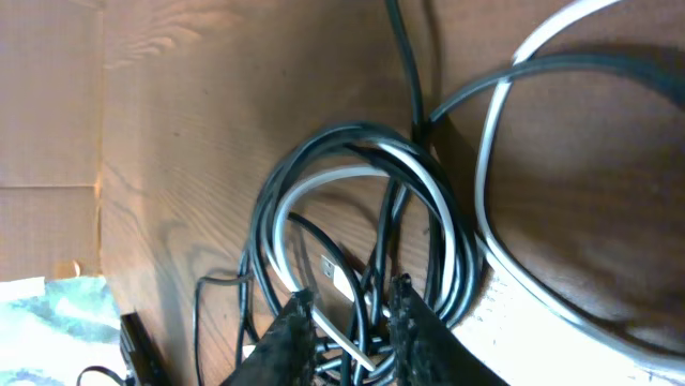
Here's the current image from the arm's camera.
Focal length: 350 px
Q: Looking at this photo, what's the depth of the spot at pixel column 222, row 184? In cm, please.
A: 28.5 cm
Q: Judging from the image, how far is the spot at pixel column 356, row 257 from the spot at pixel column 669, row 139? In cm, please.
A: 11.9 cm
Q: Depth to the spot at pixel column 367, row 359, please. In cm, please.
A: 14.6 cm
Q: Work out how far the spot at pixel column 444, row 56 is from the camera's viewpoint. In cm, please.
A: 13.1 cm
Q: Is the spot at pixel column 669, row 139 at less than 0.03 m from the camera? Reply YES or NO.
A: NO
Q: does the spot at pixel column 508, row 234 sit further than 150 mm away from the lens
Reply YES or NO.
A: NO
